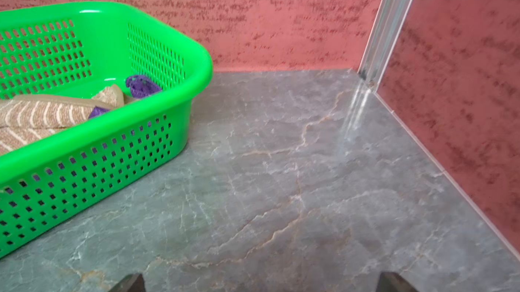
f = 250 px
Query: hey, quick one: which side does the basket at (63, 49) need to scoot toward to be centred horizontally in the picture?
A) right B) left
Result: A
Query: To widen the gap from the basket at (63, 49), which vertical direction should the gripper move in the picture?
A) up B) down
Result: B
